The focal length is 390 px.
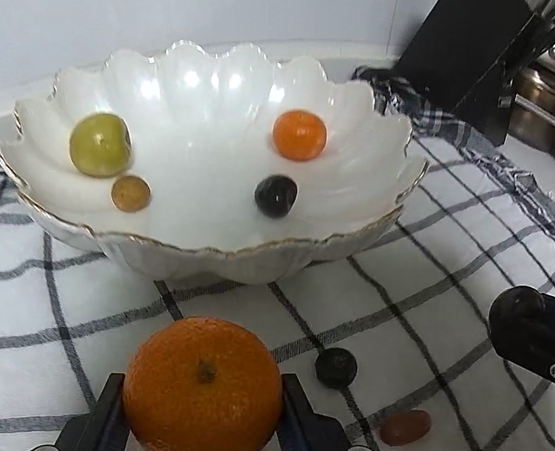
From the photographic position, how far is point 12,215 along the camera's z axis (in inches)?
9.35

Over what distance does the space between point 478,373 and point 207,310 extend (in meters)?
0.17

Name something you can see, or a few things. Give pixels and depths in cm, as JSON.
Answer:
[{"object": "bowl", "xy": [358, 235], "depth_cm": 18.3}]

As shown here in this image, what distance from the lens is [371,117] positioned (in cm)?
30.6

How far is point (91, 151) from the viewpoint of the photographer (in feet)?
0.81

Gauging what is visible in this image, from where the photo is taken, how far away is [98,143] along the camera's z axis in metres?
0.25

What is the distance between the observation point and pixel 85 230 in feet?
0.52

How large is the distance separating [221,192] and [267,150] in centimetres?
7.1

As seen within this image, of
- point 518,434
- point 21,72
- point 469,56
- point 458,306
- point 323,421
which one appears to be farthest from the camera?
point 469,56

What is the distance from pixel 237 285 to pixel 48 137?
0.18 meters

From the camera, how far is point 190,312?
0.21 meters

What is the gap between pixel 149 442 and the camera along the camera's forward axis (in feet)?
0.27

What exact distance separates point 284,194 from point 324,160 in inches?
3.20

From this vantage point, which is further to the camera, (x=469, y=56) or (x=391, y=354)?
(x=469, y=56)

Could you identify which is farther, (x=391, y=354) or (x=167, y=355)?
(x=391, y=354)

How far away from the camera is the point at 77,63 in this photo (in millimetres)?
311

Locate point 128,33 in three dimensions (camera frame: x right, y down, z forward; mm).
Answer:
(-132, -192, 322)

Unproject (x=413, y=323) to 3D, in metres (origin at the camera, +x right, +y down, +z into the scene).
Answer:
(0.088, 0.058, 0.228)
